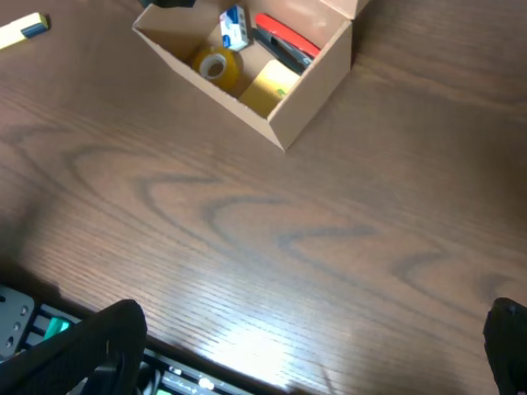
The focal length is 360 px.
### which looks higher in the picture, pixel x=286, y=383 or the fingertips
The fingertips.

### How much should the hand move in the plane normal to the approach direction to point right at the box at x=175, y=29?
166 mm left, 77 mm up.

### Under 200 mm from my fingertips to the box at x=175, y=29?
No.

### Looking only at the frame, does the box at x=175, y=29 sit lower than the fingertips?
No.

